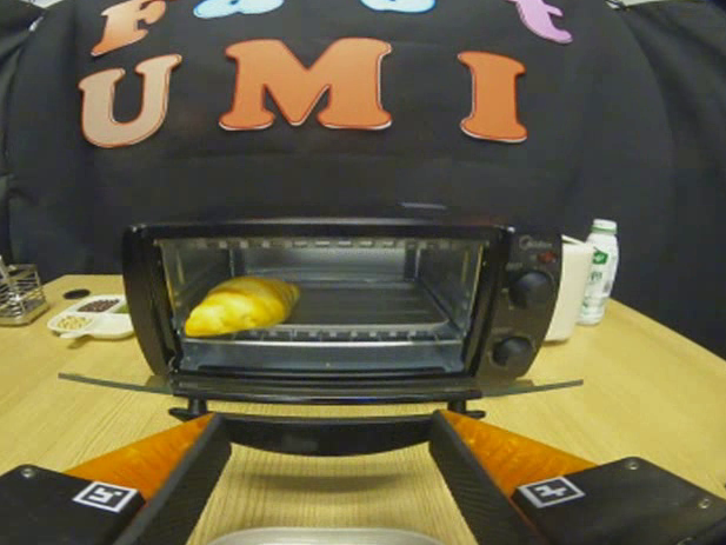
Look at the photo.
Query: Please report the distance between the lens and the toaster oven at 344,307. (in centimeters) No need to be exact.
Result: 40 centimeters.
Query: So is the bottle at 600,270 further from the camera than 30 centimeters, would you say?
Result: Yes.
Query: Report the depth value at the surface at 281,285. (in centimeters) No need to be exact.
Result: 36 centimeters.
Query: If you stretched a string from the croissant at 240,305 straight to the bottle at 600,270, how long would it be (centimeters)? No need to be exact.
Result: 50 centimeters.
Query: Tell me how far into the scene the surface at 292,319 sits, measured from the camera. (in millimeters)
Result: 362 millimeters.
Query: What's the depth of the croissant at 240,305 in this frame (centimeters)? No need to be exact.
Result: 30 centimeters.
